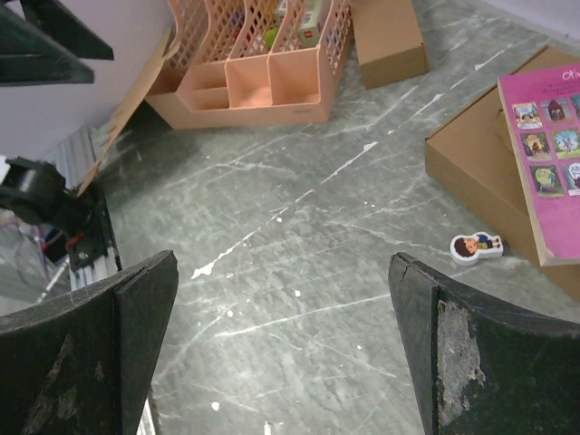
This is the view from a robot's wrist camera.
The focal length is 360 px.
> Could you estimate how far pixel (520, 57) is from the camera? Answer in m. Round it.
0.49
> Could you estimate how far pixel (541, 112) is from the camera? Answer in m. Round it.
0.33
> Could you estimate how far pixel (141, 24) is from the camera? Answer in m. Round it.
0.74
